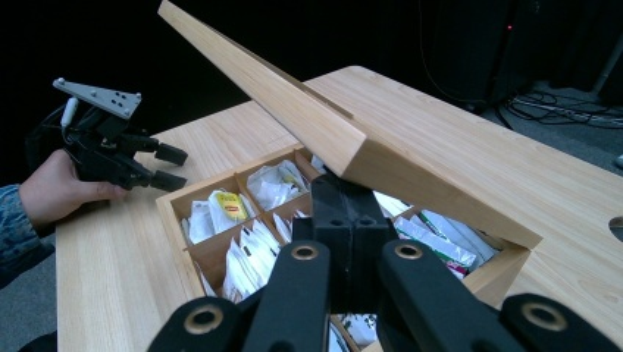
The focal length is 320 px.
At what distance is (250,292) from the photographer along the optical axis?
0.229 m

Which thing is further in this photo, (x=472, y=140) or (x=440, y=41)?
(x=440, y=41)

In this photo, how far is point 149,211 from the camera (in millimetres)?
399

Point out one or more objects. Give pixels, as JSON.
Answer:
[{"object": "hinged lid", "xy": [309, 119]}]

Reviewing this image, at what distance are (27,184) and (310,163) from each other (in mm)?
322

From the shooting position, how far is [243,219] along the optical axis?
11.80 inches

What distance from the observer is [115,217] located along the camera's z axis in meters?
0.398

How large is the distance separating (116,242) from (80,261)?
3.9 centimetres

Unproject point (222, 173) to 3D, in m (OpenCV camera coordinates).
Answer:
(-0.091, -0.002, 0.328)

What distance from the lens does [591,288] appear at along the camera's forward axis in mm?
285

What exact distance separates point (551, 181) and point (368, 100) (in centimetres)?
30.6

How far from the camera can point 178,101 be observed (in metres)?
1.044

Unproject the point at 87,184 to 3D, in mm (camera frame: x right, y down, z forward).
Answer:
(-266, 10, 377)

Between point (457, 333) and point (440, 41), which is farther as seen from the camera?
point (440, 41)

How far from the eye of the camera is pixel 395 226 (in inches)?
10.16

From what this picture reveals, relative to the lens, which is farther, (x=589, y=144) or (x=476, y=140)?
(x=589, y=144)

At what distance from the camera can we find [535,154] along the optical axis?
0.429m

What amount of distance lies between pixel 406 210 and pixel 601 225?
0.774 feet
